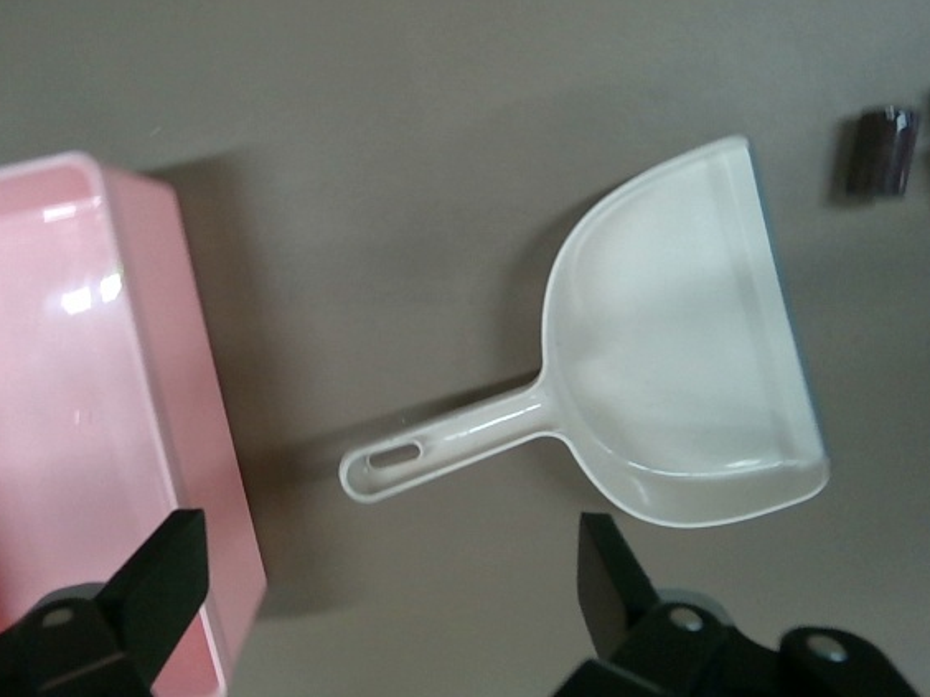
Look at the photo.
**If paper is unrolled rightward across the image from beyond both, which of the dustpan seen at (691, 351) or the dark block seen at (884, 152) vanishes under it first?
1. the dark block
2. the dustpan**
2. the dustpan

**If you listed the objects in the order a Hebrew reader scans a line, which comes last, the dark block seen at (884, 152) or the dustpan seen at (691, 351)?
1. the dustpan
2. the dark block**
1. the dustpan

